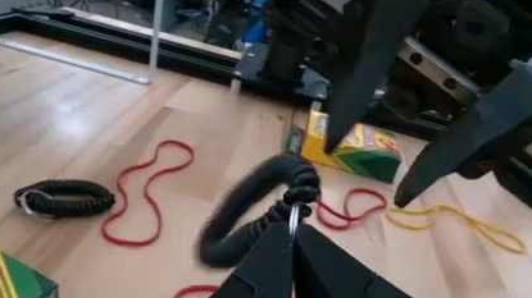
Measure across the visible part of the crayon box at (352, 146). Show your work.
Real size: about 12.4 cm
Opposite edges: (291, 129), (400, 160)
Size in the image = sqrt((400 - 291)^2 + (160 - 129)^2) = 113 px
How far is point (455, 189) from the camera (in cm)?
43.9
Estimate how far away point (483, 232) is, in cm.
37.4
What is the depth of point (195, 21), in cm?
254.2
